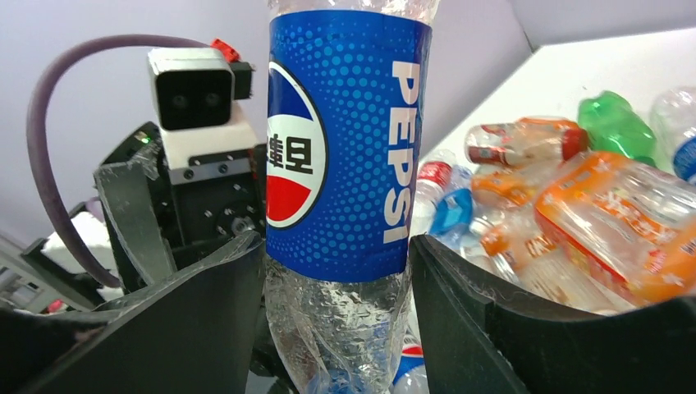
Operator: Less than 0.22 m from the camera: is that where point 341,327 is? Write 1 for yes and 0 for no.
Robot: 1
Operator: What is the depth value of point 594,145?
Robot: 0.430 m
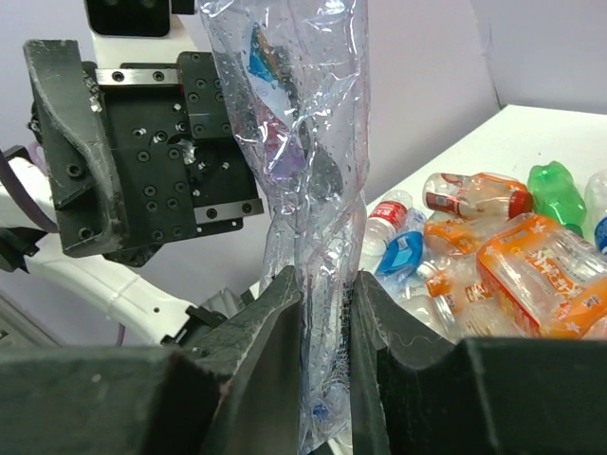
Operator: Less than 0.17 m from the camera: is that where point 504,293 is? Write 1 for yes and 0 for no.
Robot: 0
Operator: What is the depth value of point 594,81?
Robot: 0.688 m
